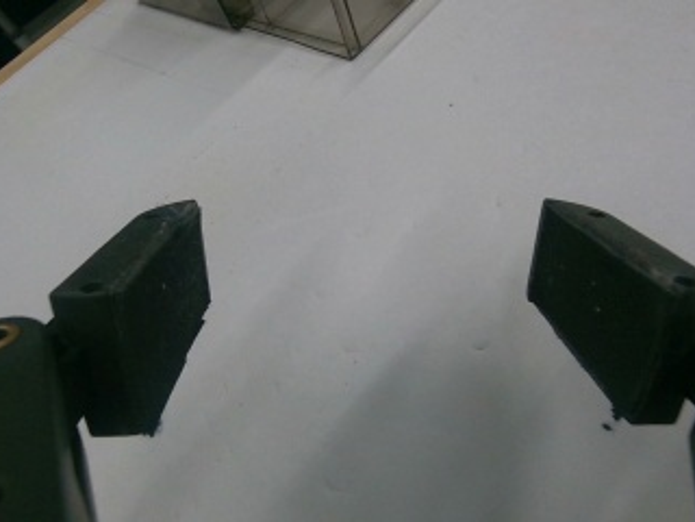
Is it pixel (292, 59) or pixel (552, 40) that's closer to the camera?
pixel (552, 40)
Compute the norm of the vector from pixel (628, 305) to the box @ (305, 20). In inches, please. Roughly is fine. Number only.
10
i need the depth for the box @ (305, 20)
In inches, please. Roughly is fine. Number only.
11
Pick the farther one: pixel (628, 305) or pixel (250, 192).
pixel (250, 192)
What's the camera's distance to pixel (433, 177)? In inches, please. Roughly is fine. Number only.
8
Along the viewing direction, how far away is pixel (476, 453)? In inches, please. Roughly is fine. Number only.
6
How far is pixel (209, 403) from where the picture was taken? In inches, please. Roughly is fine. Number only.
6
